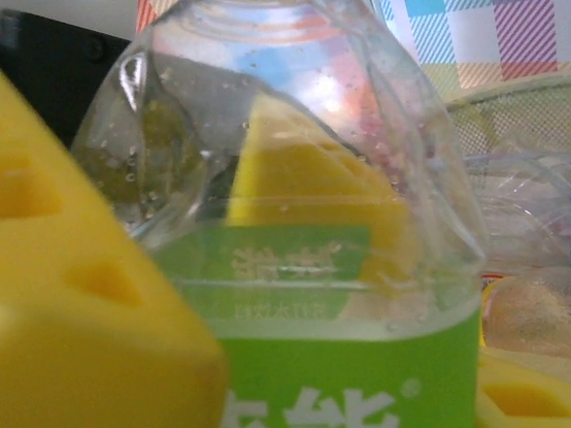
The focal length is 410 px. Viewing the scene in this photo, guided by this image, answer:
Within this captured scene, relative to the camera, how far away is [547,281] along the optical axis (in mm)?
185

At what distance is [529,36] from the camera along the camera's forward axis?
56.9 cm

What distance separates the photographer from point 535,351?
0.166 metres

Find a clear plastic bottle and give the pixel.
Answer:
[324, 375]

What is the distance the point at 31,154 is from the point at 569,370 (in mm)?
169

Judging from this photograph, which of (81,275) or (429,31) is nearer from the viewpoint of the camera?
(81,275)

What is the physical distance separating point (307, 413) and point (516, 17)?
68.6 centimetres

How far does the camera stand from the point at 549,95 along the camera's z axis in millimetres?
292

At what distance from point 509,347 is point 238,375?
0.167m

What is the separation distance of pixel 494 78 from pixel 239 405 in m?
0.743

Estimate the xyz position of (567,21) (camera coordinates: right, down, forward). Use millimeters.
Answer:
(366, -250, 517)

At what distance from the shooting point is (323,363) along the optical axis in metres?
0.048

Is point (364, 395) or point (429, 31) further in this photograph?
point (429, 31)

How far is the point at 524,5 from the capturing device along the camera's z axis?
1.810 feet

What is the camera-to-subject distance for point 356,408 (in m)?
0.048

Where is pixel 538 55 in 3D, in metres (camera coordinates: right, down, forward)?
(0.364, -0.228, 0.573)

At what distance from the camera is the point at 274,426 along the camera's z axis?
48 mm
